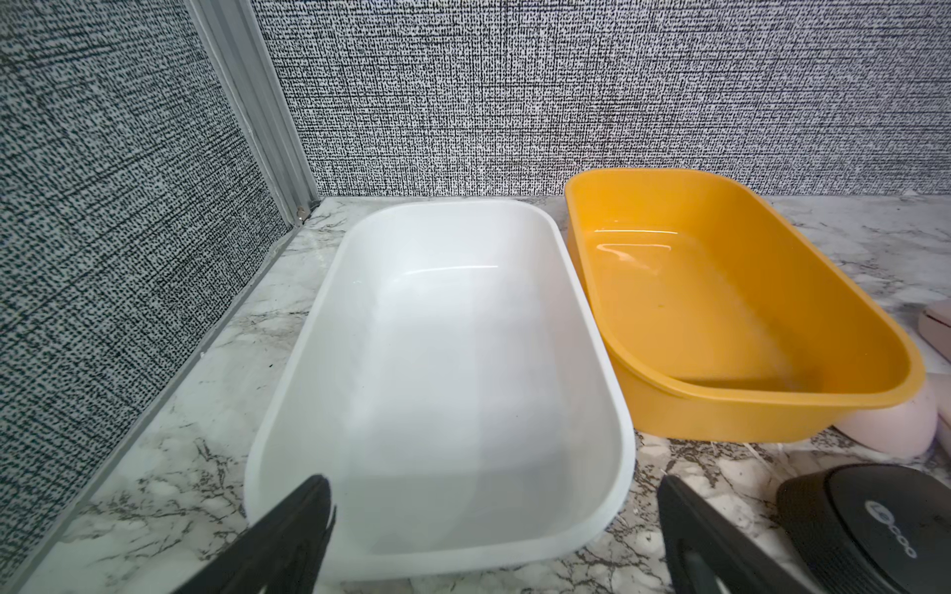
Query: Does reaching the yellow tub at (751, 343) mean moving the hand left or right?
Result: Confirmed: right.
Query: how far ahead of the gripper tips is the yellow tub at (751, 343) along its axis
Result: Looks like 14.4 centimetres.
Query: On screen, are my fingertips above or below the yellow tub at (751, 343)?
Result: The fingertips appear below the yellow tub at (751, 343) in the image.
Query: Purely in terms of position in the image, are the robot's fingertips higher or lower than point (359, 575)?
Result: In the image, the robot's fingertips appear higher than point (359, 575).
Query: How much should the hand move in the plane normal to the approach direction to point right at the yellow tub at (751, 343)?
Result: Move 19.7 centimetres to the right and 4.8 centimetres down.
